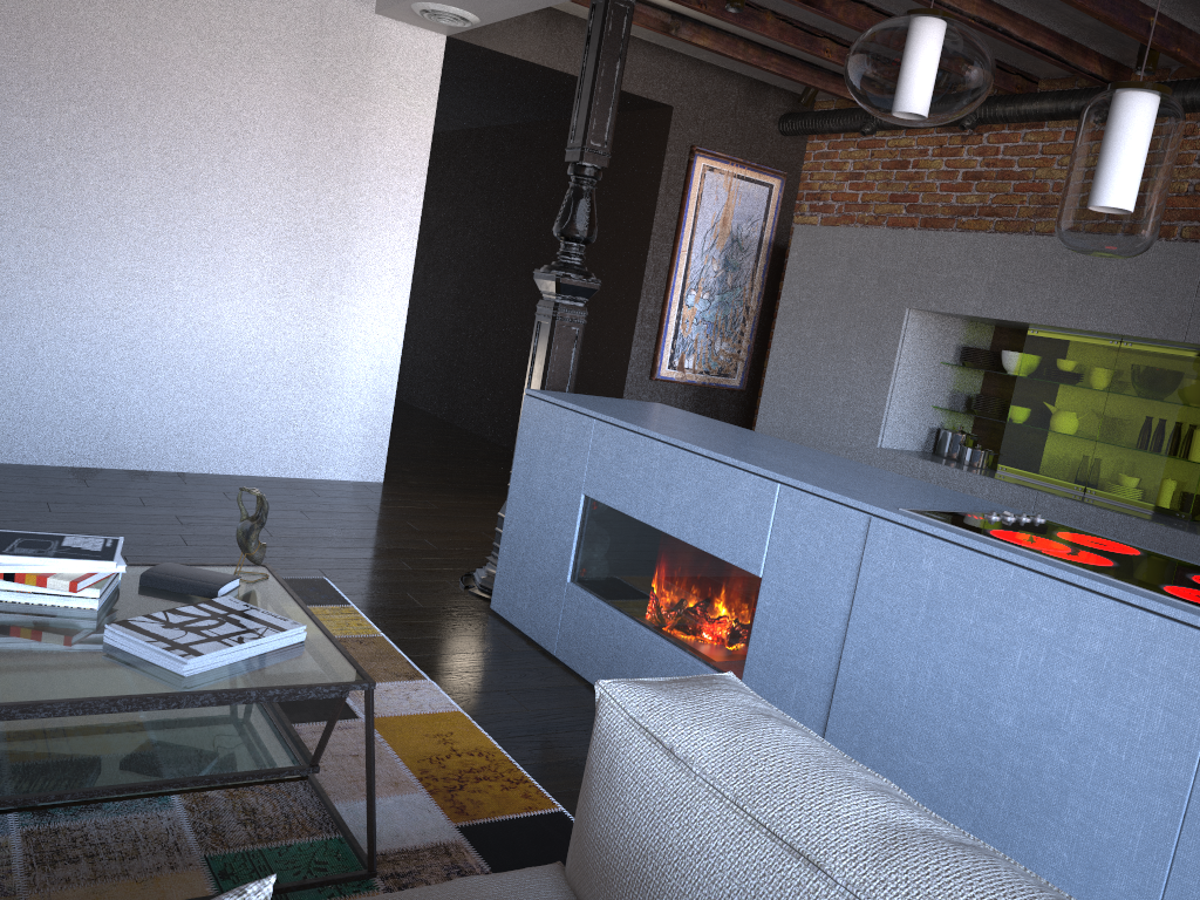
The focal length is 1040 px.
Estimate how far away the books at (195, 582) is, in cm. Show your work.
Endpoints: (139, 577), (239, 583)
Actual size ≈ 22.5 cm
Size in the image = √((239 - 139)² + (583 - 577)²) = 100 px
Depth = focal length · actual size / size in the image = 1040 · 22.5 / 100 = 234.0 cm
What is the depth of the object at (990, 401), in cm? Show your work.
Endpoints: (972, 406), (1008, 402)
Actual size ≈ 18.6 cm
Size in the image = √((1008 - 972)² + (406 - 402)²) = 36 px
Depth = focal length · actual size / size in the image = 1040 · 18.6 / 36 = 537.3 cm
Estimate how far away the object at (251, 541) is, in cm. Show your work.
Endpoints: (252, 487), (250, 583)
Actual size ≈ 22.6 cm
Size in the image = √((252 - 250)² + (583 - 487)²) = 96 px
Depth = focal length · actual size / size in the image = 1040 · 22.6 / 96 = 244.8 cm
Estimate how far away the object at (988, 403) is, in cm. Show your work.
Endpoints: (972, 402), (1009, 402)
Actual size ≈ 19.0 cm
Size in the image = 1009 - 972 = 37 px
Depth = focal length · actual size / size in the image = 1040 · 19.0 / 37 = 534.1 cm
